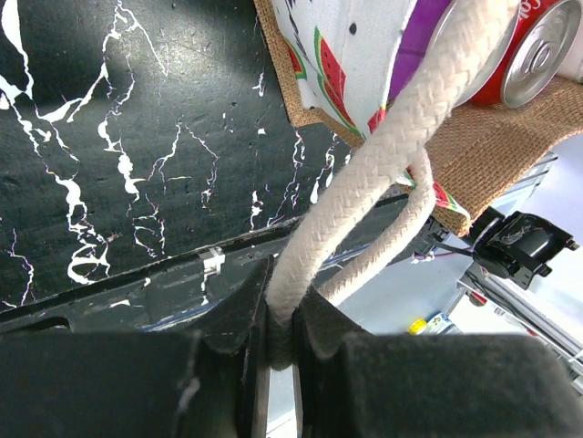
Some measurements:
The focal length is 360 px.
In three-dimensional space, how far apart are point column 393, row 330 and the red can seen at column 537, row 55, in cm?
Answer: 67.4 cm
How far away from the viewer does the red can seen at column 537, row 55 sit, in cm?
Answer: 18.3 cm
Does point column 238, row 293 appear closer to the camera than point column 244, row 197 in this picture? Reply YES or NO.
Answer: YES
Work out how far point column 393, row 330 is from the camera's viewpoint. I need it in cm.
Answer: 76.7 cm
distance camera point column 134, row 254
I need it in cm.
Answer: 26.4 cm
